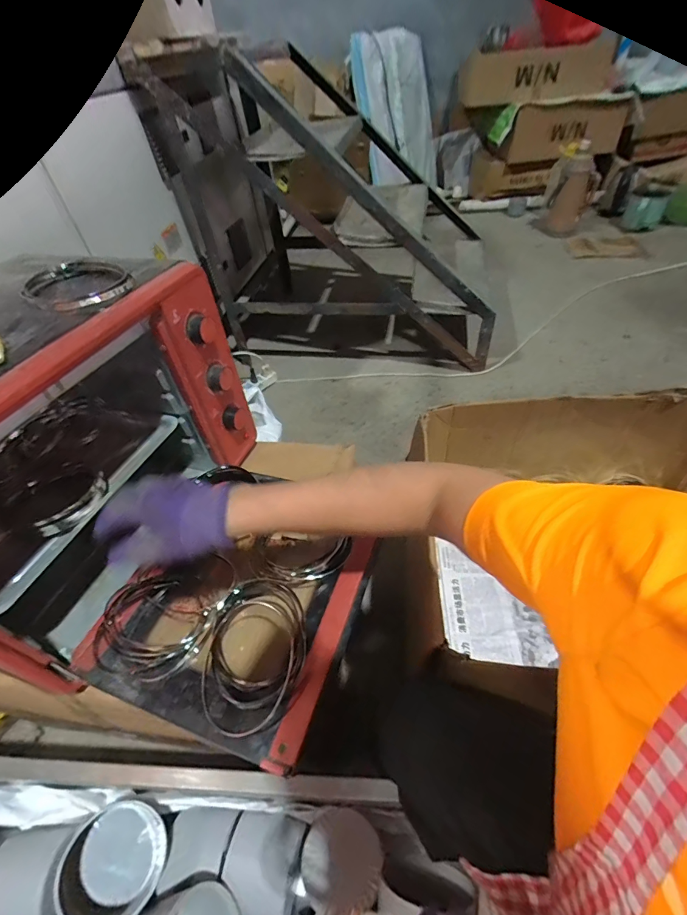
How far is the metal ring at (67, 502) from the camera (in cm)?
49.7
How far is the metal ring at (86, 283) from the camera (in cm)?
45.1
